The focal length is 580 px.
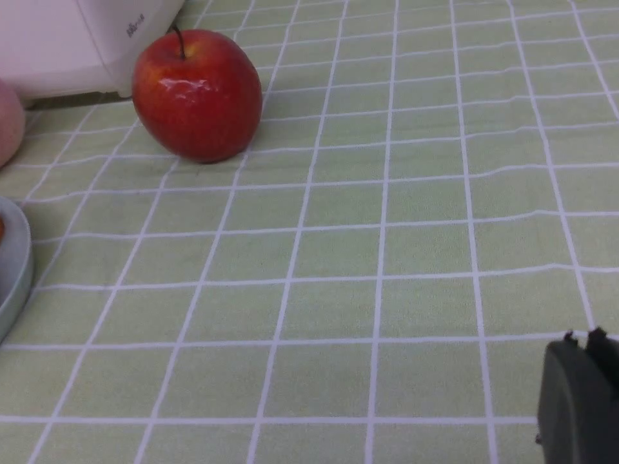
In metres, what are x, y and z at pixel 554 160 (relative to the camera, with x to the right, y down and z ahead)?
(0.142, -0.042, 0.333)

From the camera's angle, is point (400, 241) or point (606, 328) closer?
point (606, 328)

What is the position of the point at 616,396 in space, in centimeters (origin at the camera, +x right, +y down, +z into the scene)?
(4.7, 2.5, 8.6)

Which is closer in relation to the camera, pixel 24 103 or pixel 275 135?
pixel 275 135

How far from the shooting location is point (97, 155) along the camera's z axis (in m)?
0.430

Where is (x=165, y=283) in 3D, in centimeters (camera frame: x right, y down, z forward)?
(-7.8, 2.8, 32.4)

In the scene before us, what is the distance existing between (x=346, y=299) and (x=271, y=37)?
31.6 cm

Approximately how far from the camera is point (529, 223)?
30.2cm

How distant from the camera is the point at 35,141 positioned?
46.5 cm

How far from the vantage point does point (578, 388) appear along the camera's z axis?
8.9 centimetres

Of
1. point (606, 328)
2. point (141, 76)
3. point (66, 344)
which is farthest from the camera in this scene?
point (141, 76)

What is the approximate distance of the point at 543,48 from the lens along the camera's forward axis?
1.401ft

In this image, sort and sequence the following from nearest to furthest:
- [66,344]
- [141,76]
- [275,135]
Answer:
[66,344], [141,76], [275,135]

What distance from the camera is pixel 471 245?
299 mm

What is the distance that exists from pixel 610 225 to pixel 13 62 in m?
0.416

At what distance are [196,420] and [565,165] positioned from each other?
24.1 cm

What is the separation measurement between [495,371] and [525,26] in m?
0.319

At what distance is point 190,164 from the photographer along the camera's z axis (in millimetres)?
401

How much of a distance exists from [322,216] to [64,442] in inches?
6.70

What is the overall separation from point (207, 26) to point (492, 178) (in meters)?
0.349

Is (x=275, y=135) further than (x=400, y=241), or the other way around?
(x=275, y=135)

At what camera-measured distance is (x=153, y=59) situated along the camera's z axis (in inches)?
14.20

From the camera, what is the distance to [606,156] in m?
0.327
